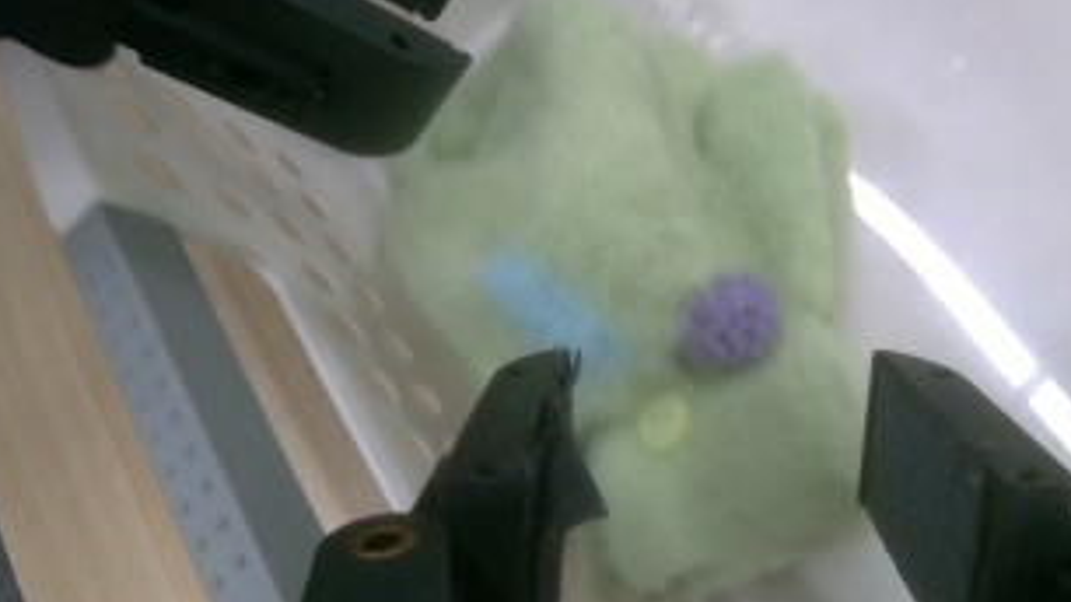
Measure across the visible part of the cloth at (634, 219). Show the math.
Real size ≈ 10.6 cm
Endpoints: (502, 35), (851, 521)
Size in pixels = √((851 - 502)² + (521 - 35)²) = 598 px
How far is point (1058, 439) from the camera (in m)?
0.15
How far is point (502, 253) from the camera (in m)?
0.13
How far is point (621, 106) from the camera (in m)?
0.12
